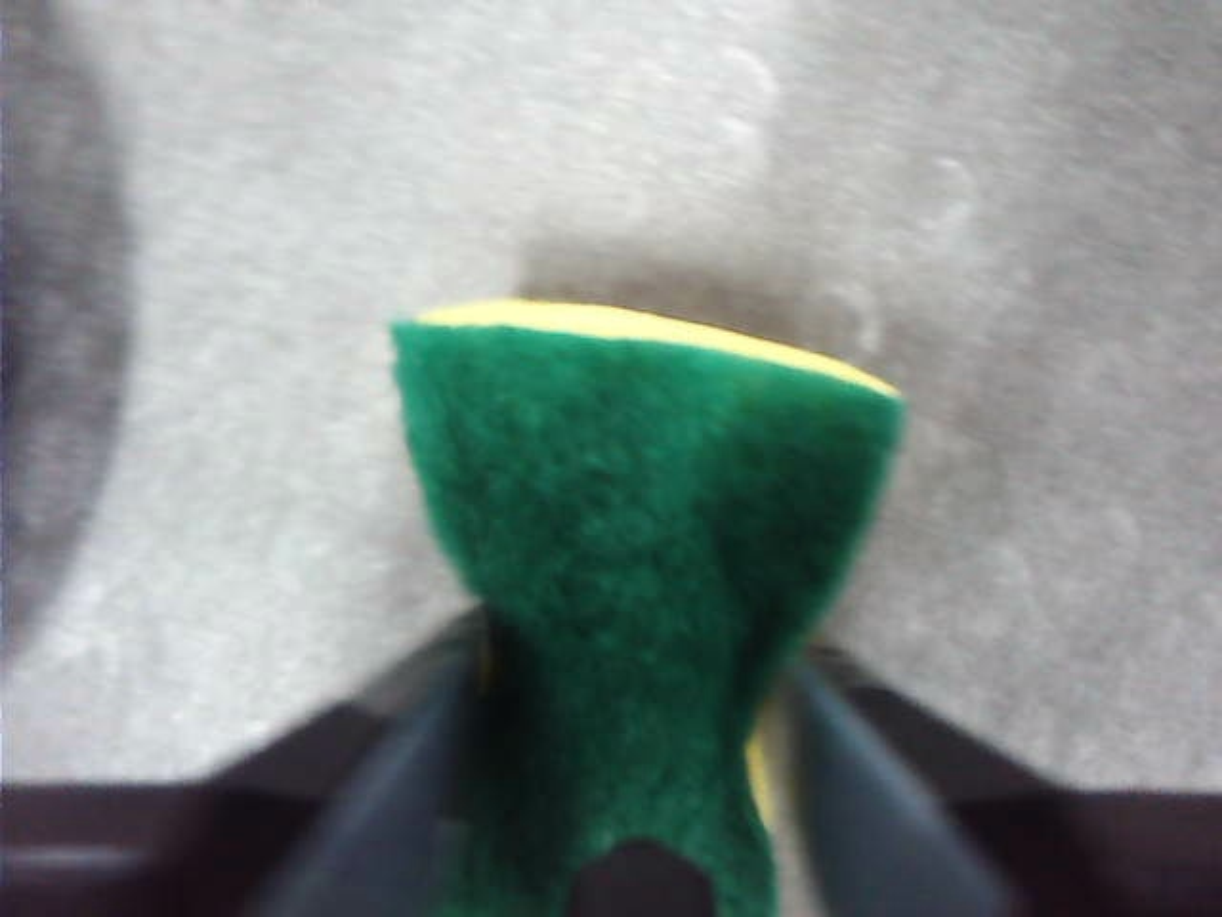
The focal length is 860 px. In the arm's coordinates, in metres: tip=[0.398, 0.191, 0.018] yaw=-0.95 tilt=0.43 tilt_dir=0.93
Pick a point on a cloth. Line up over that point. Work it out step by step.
Cloth: at (648, 574)
Where the gripper would land: (625, 622)
Error right in the picture ≈ 0.006 m
Error up in the picture ≈ 0.010 m
Picture right, in the arm's axes = (cos(yaw), sin(yaw)) = (cos(-0.95), sin(-0.95)) = (0.582, -0.813)
Picture up, in the arm's axes = (-sin(yaw), cos(yaw)) = (0.813, 0.582)
Move = error right * picture right + error up * picture up = 0.006 * (0.582, -0.813) + 0.010 * (0.813, 0.582) = (0.012, 0.001) m
Target = tip + move = (0.398, 0.191) + (0.012, 0.001) = (0.410, 0.192) m
Distance to move = sqrt(0.012^2 + 0.001^2) = 0.012 m
Already lined up (within 0.02 m)? 0.012 < 0.02, so yes
